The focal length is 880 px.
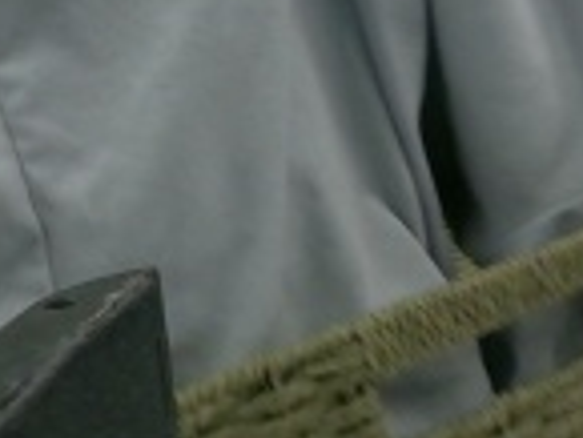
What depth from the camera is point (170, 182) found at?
245mm

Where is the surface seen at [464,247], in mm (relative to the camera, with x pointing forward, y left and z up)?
(307, -62, -10)

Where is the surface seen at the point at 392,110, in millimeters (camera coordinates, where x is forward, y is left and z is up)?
(277, -32, 34)

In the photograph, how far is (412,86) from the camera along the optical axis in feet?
0.90

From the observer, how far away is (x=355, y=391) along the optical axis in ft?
0.84

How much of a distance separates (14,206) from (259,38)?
7.6cm

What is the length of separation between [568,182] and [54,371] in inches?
9.26

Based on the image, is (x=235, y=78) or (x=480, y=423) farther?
(x=480, y=423)

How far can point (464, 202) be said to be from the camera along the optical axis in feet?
0.99

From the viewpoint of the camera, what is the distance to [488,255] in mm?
299

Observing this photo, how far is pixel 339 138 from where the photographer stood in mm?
276

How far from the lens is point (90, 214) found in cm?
24.1

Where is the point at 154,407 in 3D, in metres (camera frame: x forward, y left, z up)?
(0.094, 0.013, -0.019)

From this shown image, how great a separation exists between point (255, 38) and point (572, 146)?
11.1cm

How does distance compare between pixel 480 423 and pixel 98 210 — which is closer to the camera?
pixel 98 210

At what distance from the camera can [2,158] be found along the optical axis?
0.24 metres

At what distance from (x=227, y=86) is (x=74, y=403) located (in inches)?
6.84

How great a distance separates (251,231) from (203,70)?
0.149 ft

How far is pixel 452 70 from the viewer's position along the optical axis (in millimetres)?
276
